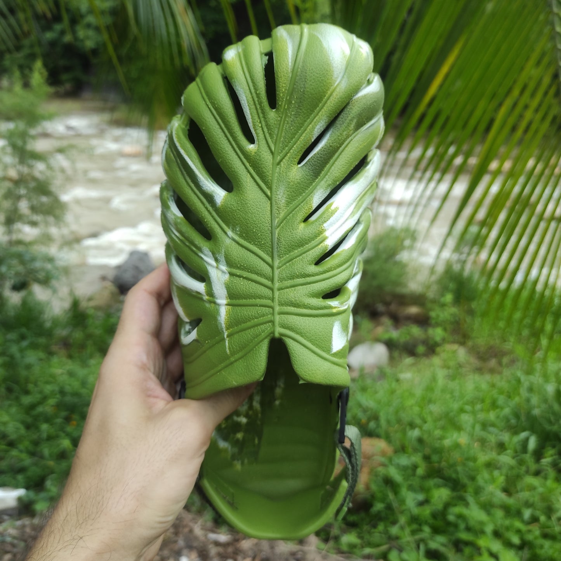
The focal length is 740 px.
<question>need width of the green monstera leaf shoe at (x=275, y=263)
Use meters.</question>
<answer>0.103 meters</answer>
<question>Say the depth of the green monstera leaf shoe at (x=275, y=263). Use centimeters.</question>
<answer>38.6 centimeters</answer>
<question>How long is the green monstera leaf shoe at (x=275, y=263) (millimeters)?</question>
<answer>270 millimeters</answer>
